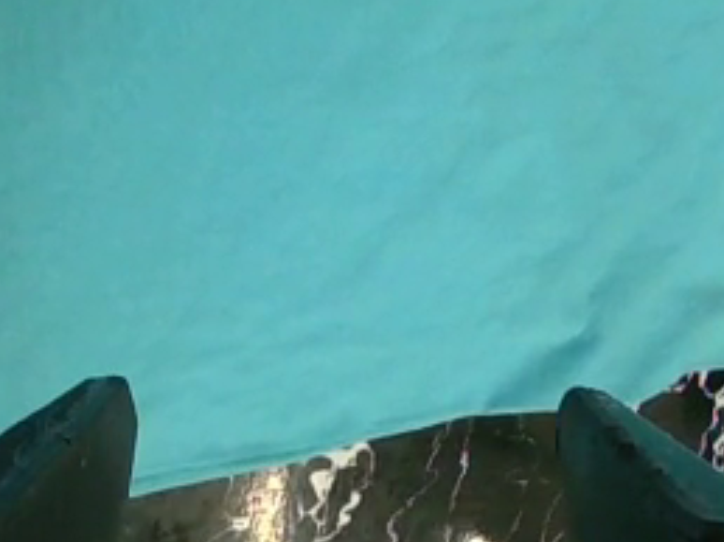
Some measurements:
Is it point [259, 57] or point [669, 197] that's closer to the camera? Answer: point [259, 57]
Is it point [467, 23] or point [35, 425] that's closer to the camera? Answer: point [35, 425]
Is it point [691, 433] or point [301, 113] that's closer to the camera? Answer: point [301, 113]
